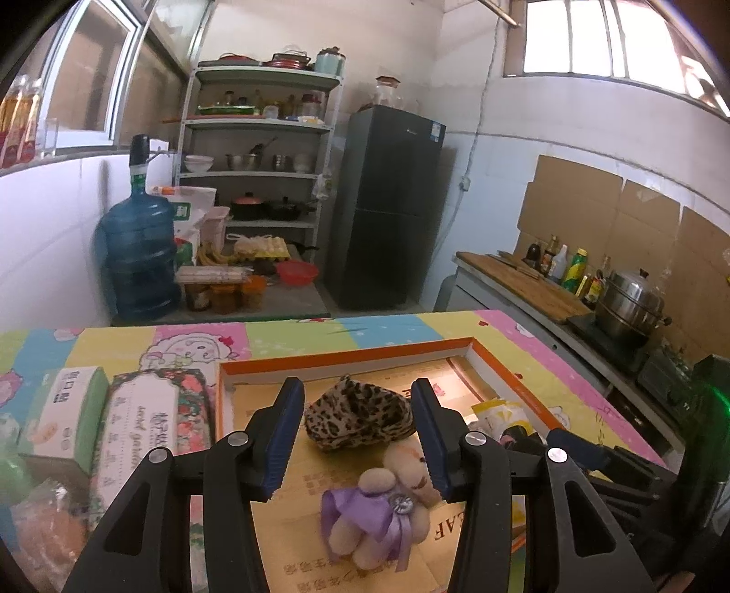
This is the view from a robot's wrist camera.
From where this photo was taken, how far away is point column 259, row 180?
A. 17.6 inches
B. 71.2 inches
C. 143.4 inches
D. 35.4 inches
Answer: B. 71.2 inches
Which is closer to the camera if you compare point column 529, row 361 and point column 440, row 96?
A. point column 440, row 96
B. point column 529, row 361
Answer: B. point column 529, row 361
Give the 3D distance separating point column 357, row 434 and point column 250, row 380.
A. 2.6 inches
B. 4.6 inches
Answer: B. 4.6 inches
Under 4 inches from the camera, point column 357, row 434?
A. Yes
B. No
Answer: B. No
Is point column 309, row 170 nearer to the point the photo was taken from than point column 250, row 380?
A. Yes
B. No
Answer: B. No
